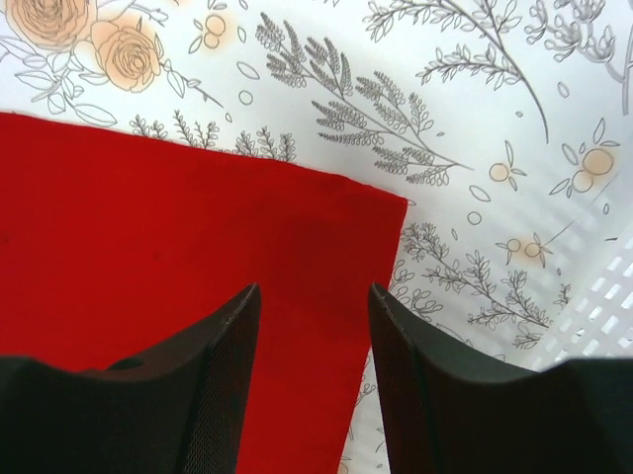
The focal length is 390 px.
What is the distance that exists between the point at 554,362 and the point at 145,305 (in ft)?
0.680

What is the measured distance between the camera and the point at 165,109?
6.92 inches

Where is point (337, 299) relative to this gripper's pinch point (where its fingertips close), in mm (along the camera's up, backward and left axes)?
(-9, -41, -12)

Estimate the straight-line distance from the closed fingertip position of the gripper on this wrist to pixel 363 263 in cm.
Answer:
4.4

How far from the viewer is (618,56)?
15.9 cm

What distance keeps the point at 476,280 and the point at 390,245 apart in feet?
0.147

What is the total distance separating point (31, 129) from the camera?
0.181 m

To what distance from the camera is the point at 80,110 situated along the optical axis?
178mm

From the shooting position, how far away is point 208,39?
0.168 m

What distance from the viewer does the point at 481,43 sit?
0.529 ft

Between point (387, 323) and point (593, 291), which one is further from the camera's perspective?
point (593, 291)

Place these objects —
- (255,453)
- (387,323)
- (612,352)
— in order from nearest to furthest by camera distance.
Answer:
1. (387,323)
2. (612,352)
3. (255,453)

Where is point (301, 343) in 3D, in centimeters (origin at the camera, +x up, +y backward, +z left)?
(-5.2, -19.7, 0.8)

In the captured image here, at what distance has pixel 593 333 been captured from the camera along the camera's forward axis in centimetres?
18.6

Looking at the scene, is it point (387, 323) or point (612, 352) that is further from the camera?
point (612, 352)

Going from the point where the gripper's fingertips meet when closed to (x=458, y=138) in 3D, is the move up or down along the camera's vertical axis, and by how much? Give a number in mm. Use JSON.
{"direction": "up", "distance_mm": 64}

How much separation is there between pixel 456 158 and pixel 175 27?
13.6 centimetres

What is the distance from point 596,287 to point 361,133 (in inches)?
5.21

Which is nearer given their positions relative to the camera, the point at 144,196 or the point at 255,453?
the point at 144,196

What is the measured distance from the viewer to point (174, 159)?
0.181 meters

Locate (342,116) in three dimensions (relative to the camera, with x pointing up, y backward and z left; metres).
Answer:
(0.055, -0.172, -0.011)

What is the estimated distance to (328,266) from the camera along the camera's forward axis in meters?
0.187

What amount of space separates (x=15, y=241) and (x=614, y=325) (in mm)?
297

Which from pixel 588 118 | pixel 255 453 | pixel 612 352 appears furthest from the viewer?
pixel 255 453

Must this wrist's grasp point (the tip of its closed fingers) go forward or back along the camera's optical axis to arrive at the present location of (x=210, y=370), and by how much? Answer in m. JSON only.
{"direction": "back", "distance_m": 0.069}

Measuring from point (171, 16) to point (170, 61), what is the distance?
0.018 m

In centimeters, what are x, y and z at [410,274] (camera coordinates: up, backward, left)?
(-1.6, -18.6, -4.5)
